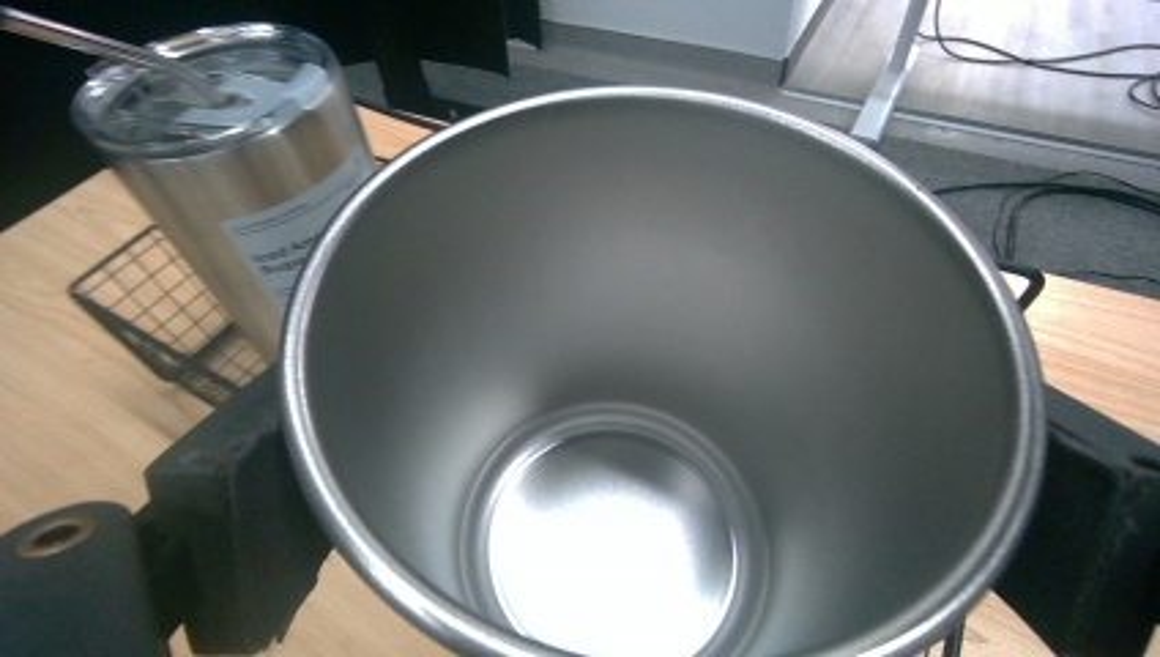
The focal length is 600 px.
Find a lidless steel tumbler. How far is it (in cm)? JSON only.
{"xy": [657, 409], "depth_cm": 12.1}
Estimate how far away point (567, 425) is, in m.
0.12
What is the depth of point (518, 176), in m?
0.09
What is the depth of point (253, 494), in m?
0.06
